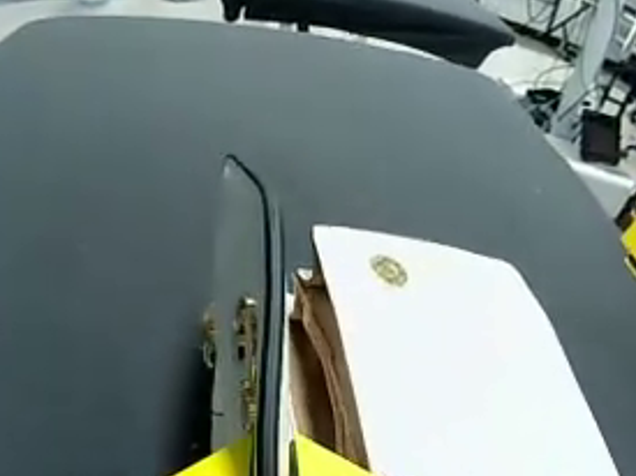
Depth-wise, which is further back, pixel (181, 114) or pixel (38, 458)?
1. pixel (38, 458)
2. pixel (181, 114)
2
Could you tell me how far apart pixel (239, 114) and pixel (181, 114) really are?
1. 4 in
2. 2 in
2
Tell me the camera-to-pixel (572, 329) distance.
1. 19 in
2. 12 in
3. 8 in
2
